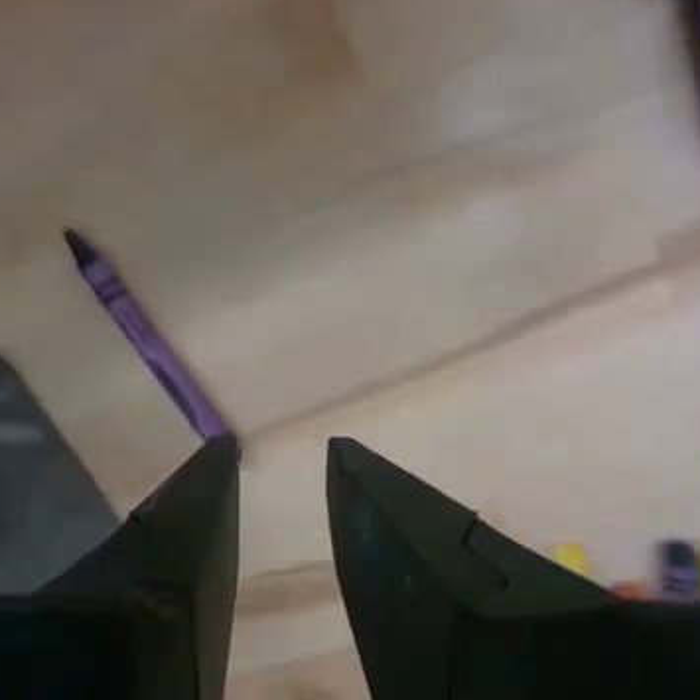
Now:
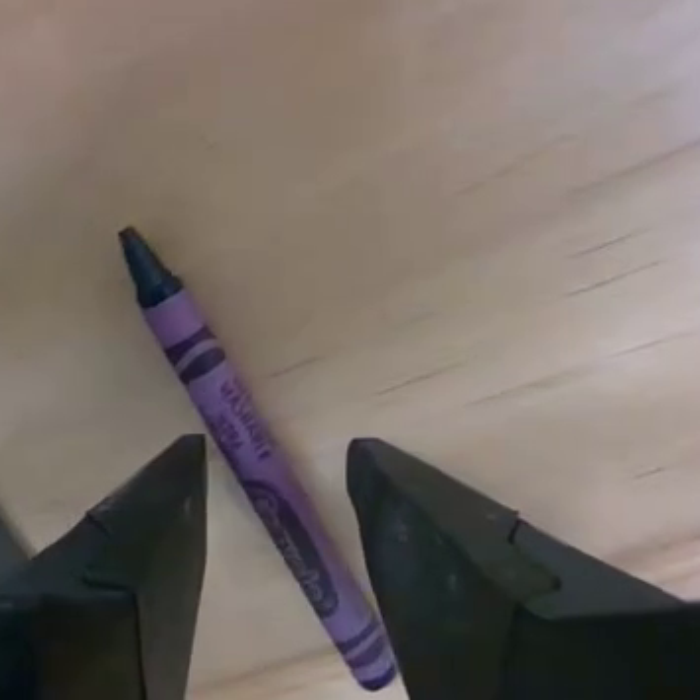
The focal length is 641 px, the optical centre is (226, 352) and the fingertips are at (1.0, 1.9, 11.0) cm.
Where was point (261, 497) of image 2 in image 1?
[155, 368]
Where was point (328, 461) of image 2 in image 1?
[196, 350]
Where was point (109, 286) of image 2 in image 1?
[64, 253]
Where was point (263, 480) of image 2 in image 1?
[155, 358]
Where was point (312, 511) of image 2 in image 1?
[188, 378]
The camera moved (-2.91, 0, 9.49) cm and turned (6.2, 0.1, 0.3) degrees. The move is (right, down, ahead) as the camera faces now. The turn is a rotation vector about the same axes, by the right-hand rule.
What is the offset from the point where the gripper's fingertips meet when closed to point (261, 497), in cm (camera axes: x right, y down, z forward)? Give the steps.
In image 1: (155, 368)
Lens distortion: small
Corrected for the turn = (155, 368) rotated by (-6.2, -0.1, -0.3) degrees = (154, 438)
Disparity in x = 154 - 261 = -107 px
Pixels from centre = 154 - 226 = -72 px
Depth = (focal length * move right - pixels from centre * move ahead) / disparity = (641 * (-2.91) - (-72) * 9.49) / (-107) = (-1865.31 - (-683.28)) / (-107) = -1182.03 / (-107) = 11.0 cm
Right of the camera = (x - centre x) * depth / focal length = (261 - 226) * 11.0 / 641 = 0.6 cm
Down from the camera = (y - centre y) * depth / focal length = (497 - 352) * 11.0 / 641 = 2.5 cm
From the fingertips = (right, down, depth) - fingertips = (0.6, 2.5, 11.0) - (1.0, 1.9, 11.0) = (-0.4, 0.6, 0.0) cm
Between the fingers? yes
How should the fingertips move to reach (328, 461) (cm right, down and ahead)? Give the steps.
In image 1: (196, 350)
Lens distortion: small
Corrected for the turn = (196, 350) rotated by (-6.2, -0.1, -0.3) degrees = (195, 420)
Disparity in x = 195 - 328 = -133 px
Pixels from centre = 195 - 226 = -31 px
Depth = (focal length * move right - pixels from centre * move ahead) / disparity = (641 * (-2.91) - (-31) * 9.49) / (-133) = (-1865.31 - (-294.19)) / (-133) = -1571.12 / (-133) = 11.8 cm
Right of the camera = (x - centre x) * depth / focal length = (328 - 226) * 11.8 / 641 = 1.9 cm
Down from the camera = (y - centre y) * depth / focal length = (461 - 352) * 11.8 / 641 = 2.0 cm
From the fingertips = (right, down, depth) - fingertips = (1.9, 2.0, 11.8) - (1.0, 1.9, 11.0) = (0.9, 0.1, 0.8) cm
Between the fingers? maybe
